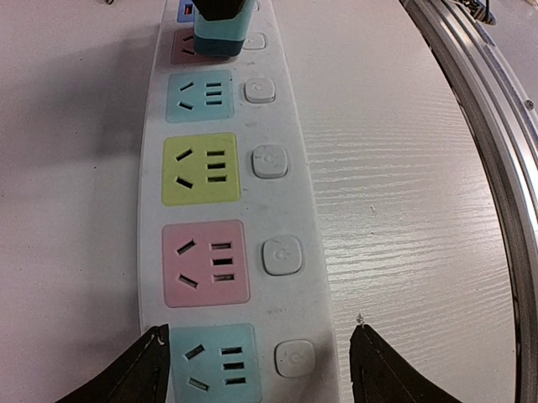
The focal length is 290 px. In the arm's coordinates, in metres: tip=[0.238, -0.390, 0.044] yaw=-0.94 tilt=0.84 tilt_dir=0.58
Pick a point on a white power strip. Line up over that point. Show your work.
White power strip: pixel (232, 269)
Going straight down, the gripper lands at: (259, 342)
Error right in the image ≈ -0.010 m
Error up in the image ≈ 0.028 m
Image right, in the arm's axes = (cos(yaw), sin(yaw)) = (cos(-0.94), sin(-0.94)) = (0.590, -0.808)
Image up, in the arm's axes = (-sin(yaw), cos(yaw)) = (0.808, 0.590)
Move = error right × image right + error up × image up = -0.010 × (0.590, -0.808) + 0.028 × (0.808, 0.590) = (0.017, 0.025) m
New position = tip + move = (0.238, -0.390) + (0.017, 0.025) = (0.255, -0.365) m
Distance to move = √(0.017² + 0.025²) = 0.030 m
Lined up before the move (within 0.02 m)? 0.030 ≥ 0.02, so no
